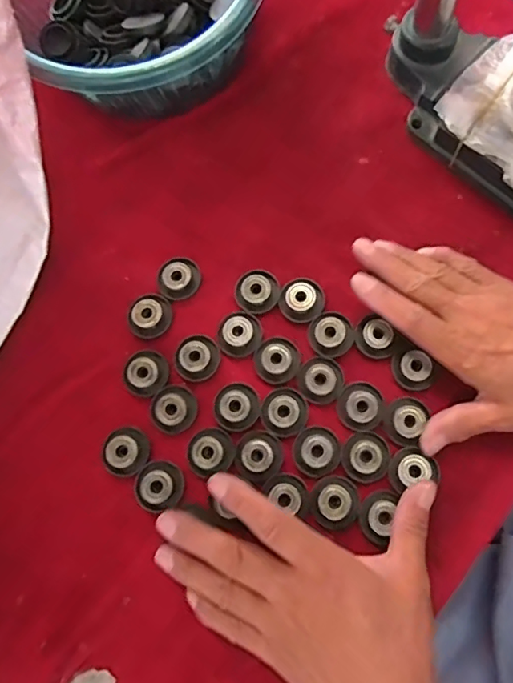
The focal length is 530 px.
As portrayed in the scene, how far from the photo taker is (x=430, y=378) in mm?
359

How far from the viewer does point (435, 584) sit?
33.3cm

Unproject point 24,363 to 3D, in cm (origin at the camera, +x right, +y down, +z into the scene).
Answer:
(-16.8, 1.4, 41.1)

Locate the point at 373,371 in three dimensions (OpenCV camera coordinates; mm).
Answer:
(85, 21, 375)

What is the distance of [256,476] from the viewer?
0.37 metres

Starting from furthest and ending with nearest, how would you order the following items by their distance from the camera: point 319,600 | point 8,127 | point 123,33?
point 123,33, point 8,127, point 319,600

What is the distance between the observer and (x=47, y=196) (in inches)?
15.55

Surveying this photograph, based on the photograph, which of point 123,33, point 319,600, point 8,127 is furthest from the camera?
point 123,33

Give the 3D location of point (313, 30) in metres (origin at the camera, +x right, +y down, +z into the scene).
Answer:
(0.048, -0.268, 0.425)

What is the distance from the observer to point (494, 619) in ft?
1.32

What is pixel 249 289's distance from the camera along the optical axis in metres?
0.39

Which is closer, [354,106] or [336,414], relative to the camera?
[336,414]

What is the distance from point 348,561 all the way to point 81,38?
0.44m

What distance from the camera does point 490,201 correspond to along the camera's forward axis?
0.38m

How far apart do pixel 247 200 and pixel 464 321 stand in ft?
0.62

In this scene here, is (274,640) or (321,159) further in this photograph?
(321,159)

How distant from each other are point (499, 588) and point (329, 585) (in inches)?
6.77

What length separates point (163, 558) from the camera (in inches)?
14.37

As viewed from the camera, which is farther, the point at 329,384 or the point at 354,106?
the point at 354,106

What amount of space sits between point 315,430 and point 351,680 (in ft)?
0.47

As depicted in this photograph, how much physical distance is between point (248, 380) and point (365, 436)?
0.301 feet

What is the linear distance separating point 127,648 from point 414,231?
1.144 ft

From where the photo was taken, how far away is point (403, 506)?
1.105ft
